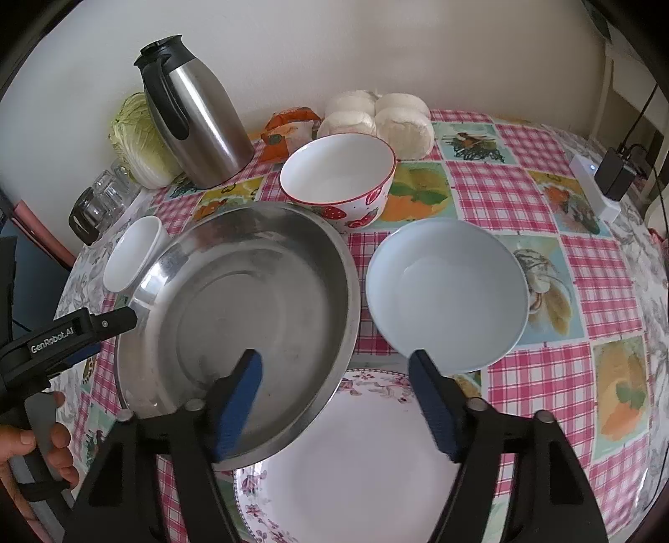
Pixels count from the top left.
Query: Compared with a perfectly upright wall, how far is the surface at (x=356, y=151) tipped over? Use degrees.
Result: 64
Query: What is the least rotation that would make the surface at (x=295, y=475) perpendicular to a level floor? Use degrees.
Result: 86
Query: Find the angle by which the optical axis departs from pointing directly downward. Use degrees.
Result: 33
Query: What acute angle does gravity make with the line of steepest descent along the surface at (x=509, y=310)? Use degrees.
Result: 41
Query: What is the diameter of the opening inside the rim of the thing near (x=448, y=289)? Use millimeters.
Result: 103
